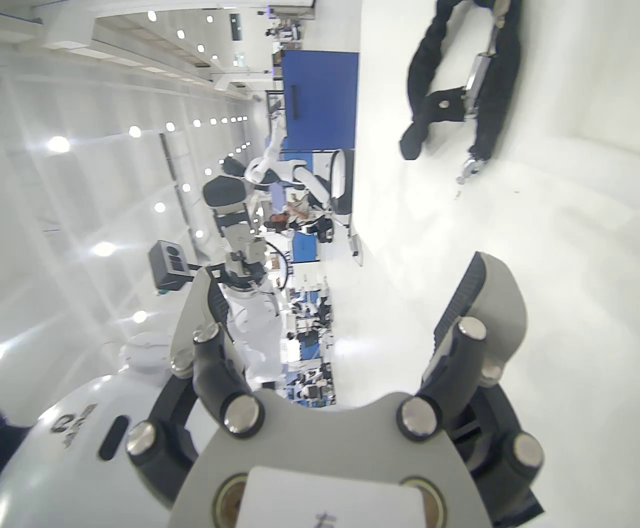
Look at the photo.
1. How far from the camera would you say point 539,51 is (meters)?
about 0.170 meters
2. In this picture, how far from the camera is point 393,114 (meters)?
about 0.441 meters
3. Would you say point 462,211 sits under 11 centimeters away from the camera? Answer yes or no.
no
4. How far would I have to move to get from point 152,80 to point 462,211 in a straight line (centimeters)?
about 638.9 centimeters
